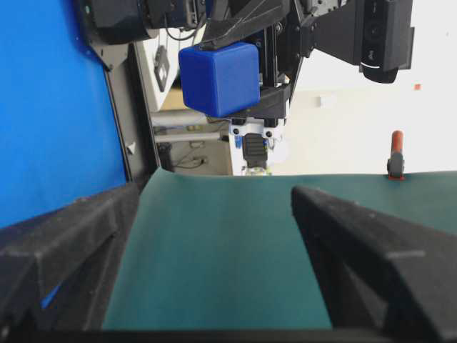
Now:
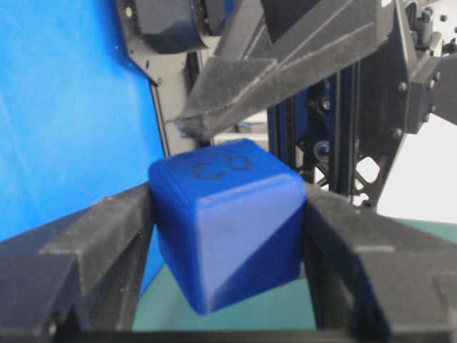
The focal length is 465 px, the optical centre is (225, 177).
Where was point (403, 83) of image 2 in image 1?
[297, 27]
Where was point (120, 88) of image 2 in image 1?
[82, 71]
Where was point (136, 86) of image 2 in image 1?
[93, 71]
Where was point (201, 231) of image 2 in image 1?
[217, 78]
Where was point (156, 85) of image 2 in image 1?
[108, 70]
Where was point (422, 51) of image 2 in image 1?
[307, 14]
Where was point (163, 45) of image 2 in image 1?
[114, 36]
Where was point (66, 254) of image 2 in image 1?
on the gripper
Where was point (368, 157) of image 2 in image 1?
[283, 73]
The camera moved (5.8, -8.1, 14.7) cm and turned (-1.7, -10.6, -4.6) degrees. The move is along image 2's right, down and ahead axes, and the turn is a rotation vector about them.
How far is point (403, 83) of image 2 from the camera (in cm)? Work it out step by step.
Same point in image 1: (297, 27)
Lens distortion: small
With the camera's turn undone = (297, 27) rotated by (1.7, 10.6, 4.6) degrees = (403, 14)
Shift in y = 14 - 83 = -69 px
Pixels from centre = 14 - 177 = -163 px
Depth = (focal length × move down - pixels from centre × move ahead) / shift = (465 × (-8.1) - (-163) × 14.7) / (-69) = (-3766.5 - (-2396.1)) / (-69) = -1370.4 / (-69) = 19.9 cm
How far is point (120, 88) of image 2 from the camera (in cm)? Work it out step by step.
Same point in image 1: (82, 71)
Lens distortion: small
With the camera's turn undone = (82, 71) rotated by (1.7, 10.6, 4.6) degrees = (180, 53)
Shift in x = 180 - 120 = 60 px
Pixels from centre = 180 - 225 = -45 px
Depth = (focal length × move right - pixels from centre × move ahead) / shift = (465 × 5.8 - (-45) × 14.7) / 60 = (2697 - (-661.5)) / 60 = 3358.5 / 60 = 56.0 cm
